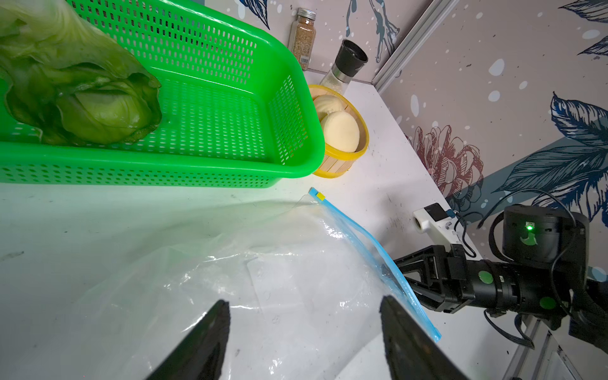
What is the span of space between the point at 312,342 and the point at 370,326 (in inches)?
3.74

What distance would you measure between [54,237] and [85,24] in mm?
202

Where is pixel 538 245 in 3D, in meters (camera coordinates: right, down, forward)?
(0.271, 0.065, 0.245)

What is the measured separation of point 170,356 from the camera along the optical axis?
6.5 cm

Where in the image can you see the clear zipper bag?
[295, 279]

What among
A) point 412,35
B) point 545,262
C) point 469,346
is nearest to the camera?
point 545,262

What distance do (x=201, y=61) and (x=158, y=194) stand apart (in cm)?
22.1

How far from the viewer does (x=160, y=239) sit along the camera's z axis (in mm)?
238

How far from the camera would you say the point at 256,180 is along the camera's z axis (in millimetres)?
286

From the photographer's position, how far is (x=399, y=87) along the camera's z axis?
2.378 ft

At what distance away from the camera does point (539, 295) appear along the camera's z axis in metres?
0.250

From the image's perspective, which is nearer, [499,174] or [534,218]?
[534,218]

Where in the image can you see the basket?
[164, 170]

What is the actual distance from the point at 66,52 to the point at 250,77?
247mm

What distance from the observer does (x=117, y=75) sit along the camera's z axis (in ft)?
0.660

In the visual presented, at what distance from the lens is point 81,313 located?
0.608 feet

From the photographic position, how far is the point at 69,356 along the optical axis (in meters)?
0.172

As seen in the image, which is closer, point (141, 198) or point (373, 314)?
point (141, 198)

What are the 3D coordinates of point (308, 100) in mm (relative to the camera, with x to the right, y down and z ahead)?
(8, -121, 325)
